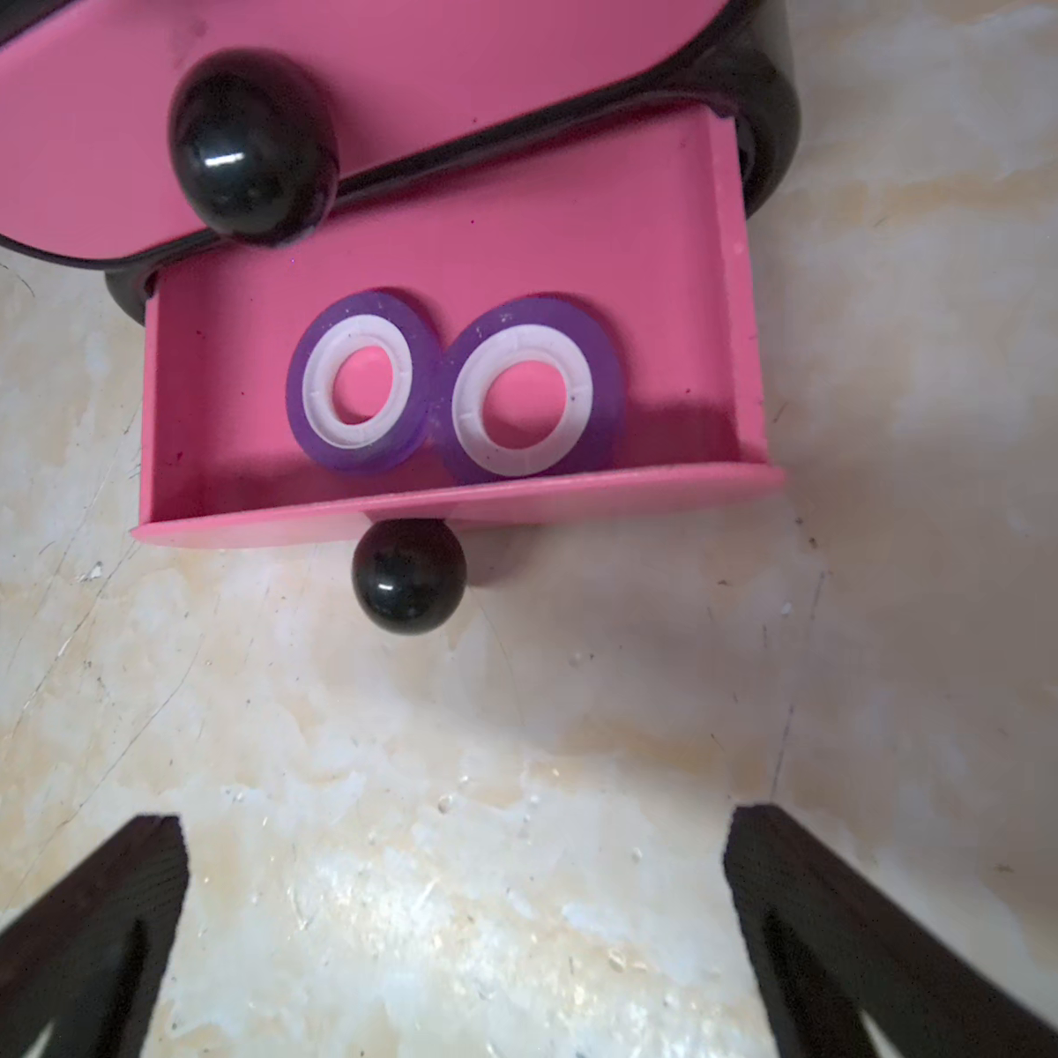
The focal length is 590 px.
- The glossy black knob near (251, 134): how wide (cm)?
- 3.1 cm
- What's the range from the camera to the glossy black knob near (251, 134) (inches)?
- 4.2 in
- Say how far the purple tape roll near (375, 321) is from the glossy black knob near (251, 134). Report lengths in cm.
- 8.0 cm
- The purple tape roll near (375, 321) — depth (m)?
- 0.186 m
